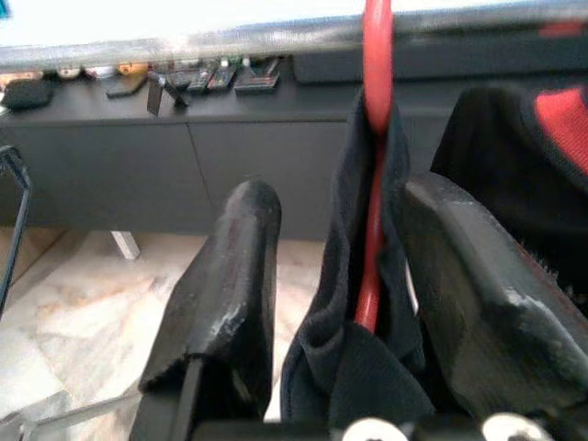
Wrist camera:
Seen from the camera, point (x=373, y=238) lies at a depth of 0.116 m.
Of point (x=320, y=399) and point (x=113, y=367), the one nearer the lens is point (x=320, y=399).
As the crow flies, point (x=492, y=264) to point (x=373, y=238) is 0.058 m.
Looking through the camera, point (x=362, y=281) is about 0.116 m away.
